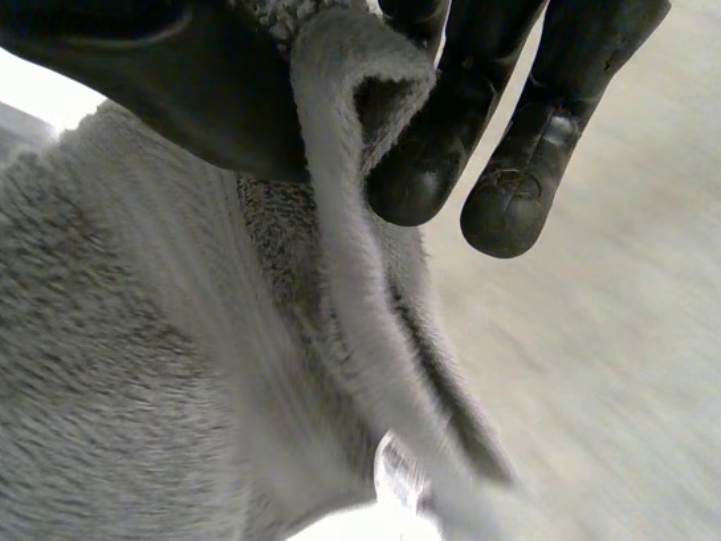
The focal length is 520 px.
> Pixel (668, 411) — depth, in inches? Round it.
About 21 in.
> From this vantage point, how far off is pixel (586, 317), in inches? Round it.
Around 23 in.
> Looking at this photo, what's the depth of pixel (589, 371), in inches? Round it.
Approximately 22 in.
